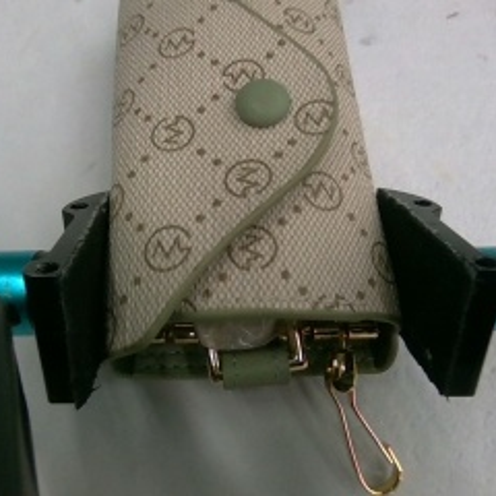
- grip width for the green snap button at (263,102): 11 mm.
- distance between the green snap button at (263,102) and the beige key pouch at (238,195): 19 mm.
